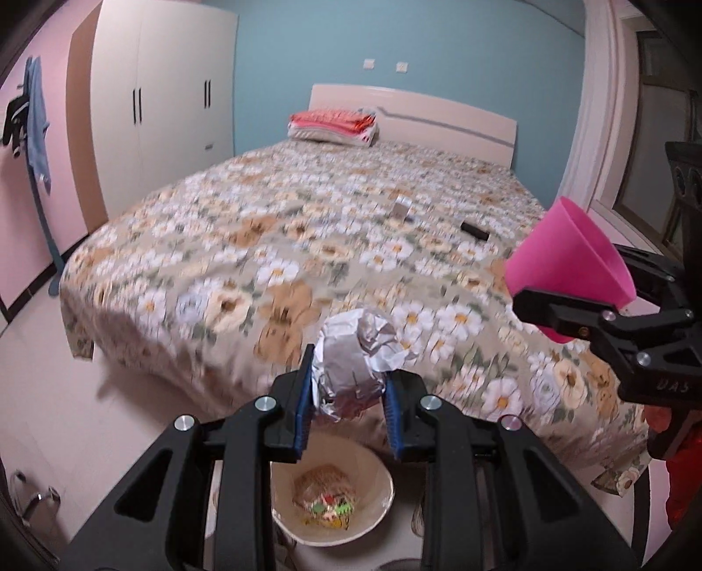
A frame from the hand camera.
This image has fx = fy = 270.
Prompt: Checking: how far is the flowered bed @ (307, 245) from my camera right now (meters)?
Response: 0.562 m

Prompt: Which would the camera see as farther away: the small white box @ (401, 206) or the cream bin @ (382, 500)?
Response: The small white box

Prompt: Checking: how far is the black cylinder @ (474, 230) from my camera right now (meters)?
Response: 0.672 m

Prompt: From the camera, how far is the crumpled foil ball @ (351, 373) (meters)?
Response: 0.089 m

